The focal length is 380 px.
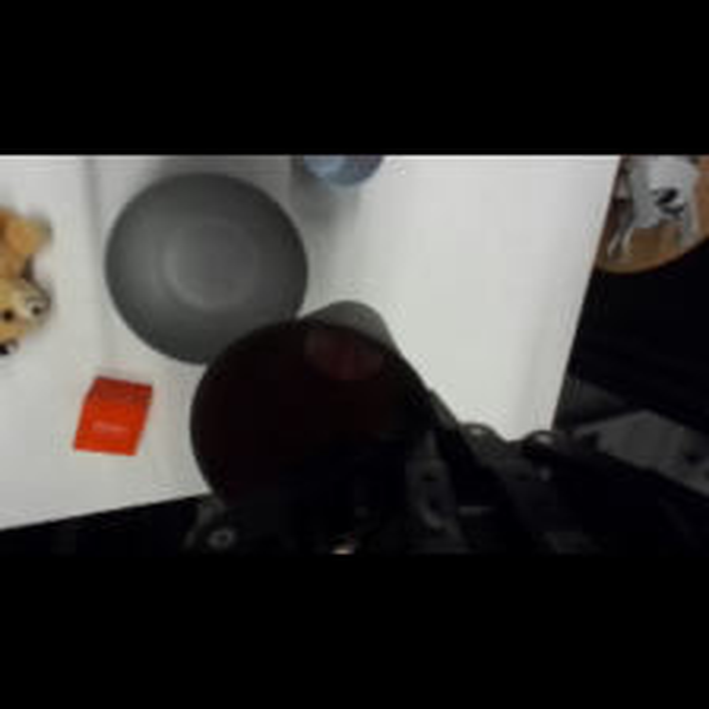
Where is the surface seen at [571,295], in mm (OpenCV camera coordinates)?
(330, -97, 587)

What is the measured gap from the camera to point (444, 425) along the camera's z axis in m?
0.121

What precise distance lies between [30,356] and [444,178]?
1.580ft

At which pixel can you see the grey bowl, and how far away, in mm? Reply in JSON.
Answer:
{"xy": [204, 264], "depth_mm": 395}

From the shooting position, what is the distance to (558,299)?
58.1 centimetres

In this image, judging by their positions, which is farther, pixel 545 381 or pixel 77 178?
pixel 545 381

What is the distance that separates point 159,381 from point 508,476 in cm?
41.8

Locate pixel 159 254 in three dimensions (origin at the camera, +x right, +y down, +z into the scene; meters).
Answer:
(-0.191, -0.102, 0.373)

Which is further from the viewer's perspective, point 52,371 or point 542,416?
point 542,416

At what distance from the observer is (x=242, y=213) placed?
0.382 meters

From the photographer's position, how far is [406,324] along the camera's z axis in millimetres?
505

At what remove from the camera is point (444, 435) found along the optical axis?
0.120 meters

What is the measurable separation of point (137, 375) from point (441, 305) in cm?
37.5

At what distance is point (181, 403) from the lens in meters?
0.439

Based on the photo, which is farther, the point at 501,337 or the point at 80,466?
the point at 501,337

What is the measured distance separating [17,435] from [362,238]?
0.421m

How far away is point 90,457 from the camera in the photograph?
42.5 cm

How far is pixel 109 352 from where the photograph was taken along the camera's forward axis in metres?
0.397

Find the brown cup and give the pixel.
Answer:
(302,403)
